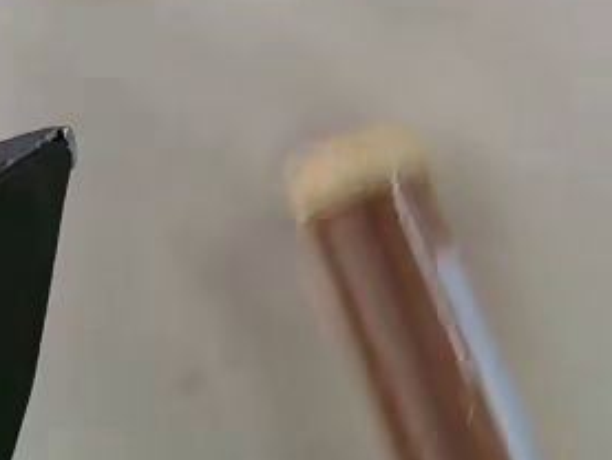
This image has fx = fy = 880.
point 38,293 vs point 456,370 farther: Point 456,370.
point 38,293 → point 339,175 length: 5 in.
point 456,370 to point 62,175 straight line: 5 in.
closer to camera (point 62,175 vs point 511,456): Point 62,175.
